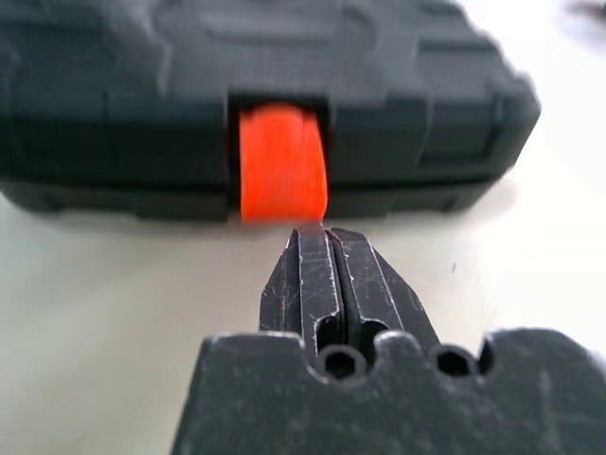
**From the camera's point of view, which is nearer: the point at (558, 338) or the point at (98, 59)?**
The point at (558, 338) sits closer.

**How much further from the camera does the point at (40, 209) appear to be than the point at (529, 413)?**
Just about 11.2 cm.

**I'd like the distance from the camera to the point at (371, 115).**
The point at (371, 115) sits about 13.7 cm away.

**the camera and the point at (49, 159) less than 30 cm apart?**
yes

**In this picture, how far from the camera is the point at (382, 63)?**
About 15.8 cm.

**Please estimate how far the point at (49, 159) lies from the point at (558, 338).**
roughly 14.9 cm

